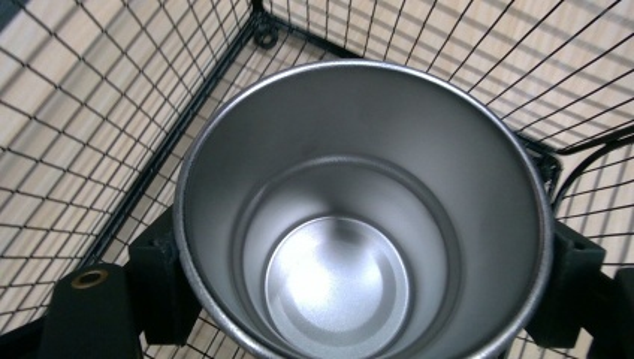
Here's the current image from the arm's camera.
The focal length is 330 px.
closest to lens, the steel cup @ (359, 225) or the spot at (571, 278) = the spot at (571, 278)
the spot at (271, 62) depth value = 202 millimetres
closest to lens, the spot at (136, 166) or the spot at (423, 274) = the spot at (423, 274)
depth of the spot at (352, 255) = 118 millimetres
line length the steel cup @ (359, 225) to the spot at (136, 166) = 128 millimetres
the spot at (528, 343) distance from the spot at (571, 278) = 136 millimetres
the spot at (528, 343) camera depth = 171 millimetres
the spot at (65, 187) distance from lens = 167 millimetres
